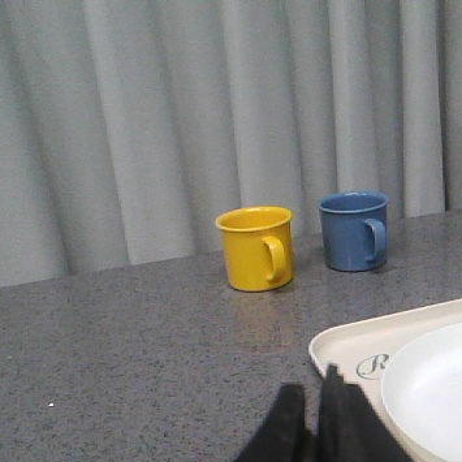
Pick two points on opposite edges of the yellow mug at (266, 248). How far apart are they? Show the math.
Physical span ≈ 6.7 cm
Edge pixels: (224, 248), (290, 248)
Apparent span = 290 - 224 = 66 px
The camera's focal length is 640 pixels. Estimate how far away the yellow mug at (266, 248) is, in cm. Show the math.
Distance = focal length * physical span / apparent span = 640 * 6.7 / 66 = 65.0 cm
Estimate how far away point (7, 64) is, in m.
0.641
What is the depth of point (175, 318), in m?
0.594
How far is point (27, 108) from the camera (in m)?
0.666
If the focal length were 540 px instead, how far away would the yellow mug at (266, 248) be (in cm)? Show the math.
Distance = focal length * physical span / apparent span = 540 * 6.7 / 66 = 54.8 cm
